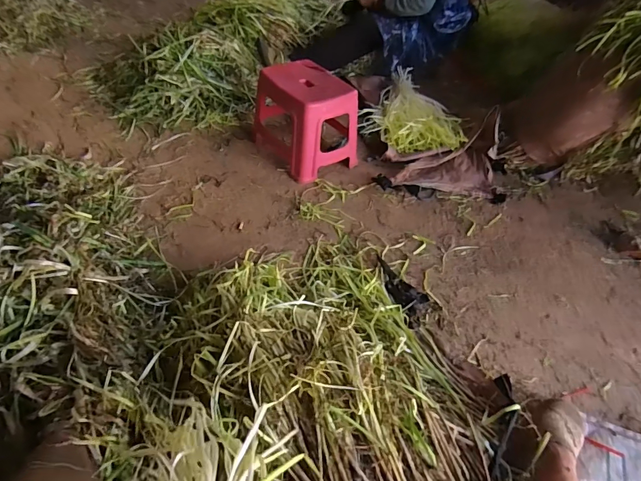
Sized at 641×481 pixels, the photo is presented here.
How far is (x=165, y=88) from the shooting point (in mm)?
1470

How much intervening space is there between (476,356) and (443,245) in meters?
0.341

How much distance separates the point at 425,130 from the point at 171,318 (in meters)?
1.112

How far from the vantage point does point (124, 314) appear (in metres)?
0.827

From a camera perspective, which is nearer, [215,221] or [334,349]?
[334,349]

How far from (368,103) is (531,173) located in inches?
26.18

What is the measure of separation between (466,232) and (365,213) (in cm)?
30.4

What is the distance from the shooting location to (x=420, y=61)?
1777 millimetres

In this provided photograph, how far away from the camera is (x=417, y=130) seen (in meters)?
1.479

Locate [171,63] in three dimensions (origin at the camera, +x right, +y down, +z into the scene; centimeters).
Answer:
(-55.2, -65.5, 145.2)

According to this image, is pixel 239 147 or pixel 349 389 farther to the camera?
pixel 239 147

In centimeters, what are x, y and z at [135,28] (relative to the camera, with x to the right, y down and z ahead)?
(-95.3, -109.1, 201.9)

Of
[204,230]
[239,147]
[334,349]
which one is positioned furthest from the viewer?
[239,147]

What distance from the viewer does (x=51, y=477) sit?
20.03 inches

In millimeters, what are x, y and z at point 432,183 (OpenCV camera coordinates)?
(371, -188, 1326)

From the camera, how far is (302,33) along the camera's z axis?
5.981 ft

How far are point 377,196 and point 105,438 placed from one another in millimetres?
943

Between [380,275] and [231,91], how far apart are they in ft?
3.184

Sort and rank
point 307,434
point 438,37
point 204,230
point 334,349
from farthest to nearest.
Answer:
point 438,37 → point 204,230 → point 334,349 → point 307,434

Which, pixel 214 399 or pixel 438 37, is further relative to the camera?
pixel 438 37

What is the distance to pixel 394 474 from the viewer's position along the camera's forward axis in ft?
1.905

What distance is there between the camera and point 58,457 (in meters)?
0.542

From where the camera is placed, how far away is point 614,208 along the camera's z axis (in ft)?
4.389
